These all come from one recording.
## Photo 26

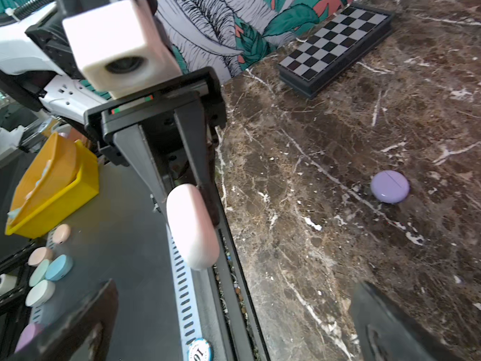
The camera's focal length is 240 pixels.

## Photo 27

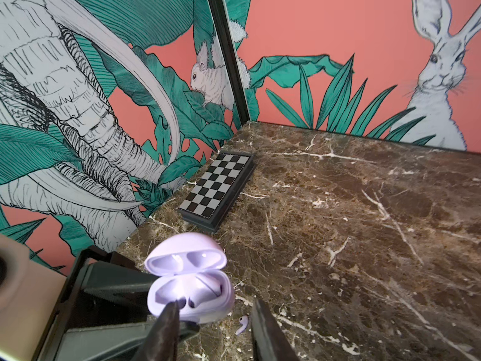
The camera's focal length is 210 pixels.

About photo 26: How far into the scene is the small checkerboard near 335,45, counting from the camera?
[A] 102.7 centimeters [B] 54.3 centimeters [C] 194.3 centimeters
[B]
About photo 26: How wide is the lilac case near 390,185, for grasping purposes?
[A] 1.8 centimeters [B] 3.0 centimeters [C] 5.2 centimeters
[C]
